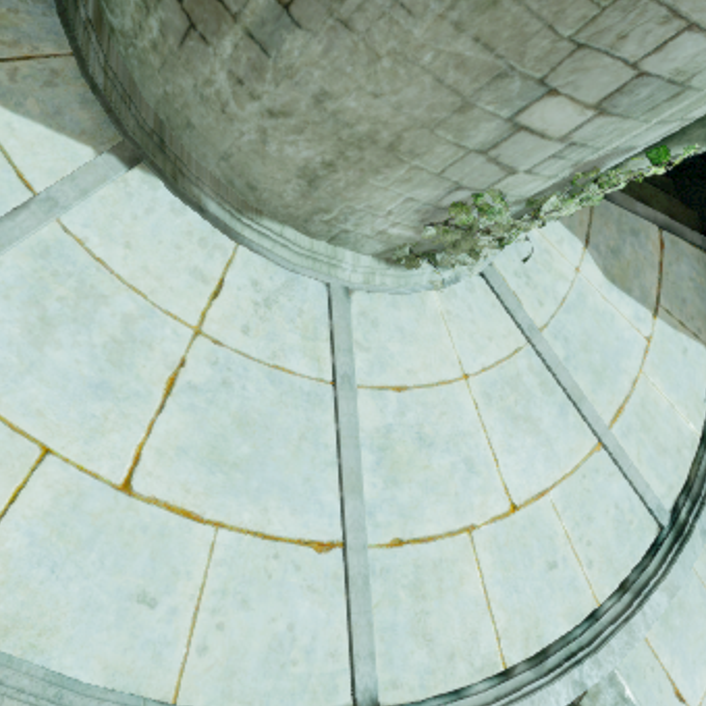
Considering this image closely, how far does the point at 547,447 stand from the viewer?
7.60 metres

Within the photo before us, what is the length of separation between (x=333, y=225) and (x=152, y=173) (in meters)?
1.70

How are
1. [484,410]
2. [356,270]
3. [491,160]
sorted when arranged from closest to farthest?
1. [491,160]
2. [356,270]
3. [484,410]

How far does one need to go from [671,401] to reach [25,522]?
7.88 metres

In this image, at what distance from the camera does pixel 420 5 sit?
392 centimetres

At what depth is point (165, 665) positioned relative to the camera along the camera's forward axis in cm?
482

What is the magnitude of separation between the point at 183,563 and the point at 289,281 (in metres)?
2.67

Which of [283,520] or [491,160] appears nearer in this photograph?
[491,160]

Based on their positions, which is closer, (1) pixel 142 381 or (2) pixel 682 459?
(1) pixel 142 381

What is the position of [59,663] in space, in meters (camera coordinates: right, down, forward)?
(-2.00, 2.08, 4.43)

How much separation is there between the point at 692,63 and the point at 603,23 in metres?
0.77

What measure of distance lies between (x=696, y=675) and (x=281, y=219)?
689 cm

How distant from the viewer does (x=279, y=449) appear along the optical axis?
5759mm

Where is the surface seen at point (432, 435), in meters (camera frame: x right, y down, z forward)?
(0.76, 0.79, 6.75)

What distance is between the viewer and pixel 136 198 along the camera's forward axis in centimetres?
558

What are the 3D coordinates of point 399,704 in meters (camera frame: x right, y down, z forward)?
(0.35, 2.91, 5.77)

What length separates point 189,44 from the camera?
4.93m

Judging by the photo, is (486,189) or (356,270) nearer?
(486,189)

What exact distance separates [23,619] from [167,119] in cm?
411

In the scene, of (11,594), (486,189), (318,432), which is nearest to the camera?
(11,594)

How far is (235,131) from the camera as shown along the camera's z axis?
5338 mm

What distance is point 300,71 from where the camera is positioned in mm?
4615

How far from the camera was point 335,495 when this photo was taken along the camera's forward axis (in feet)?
19.5
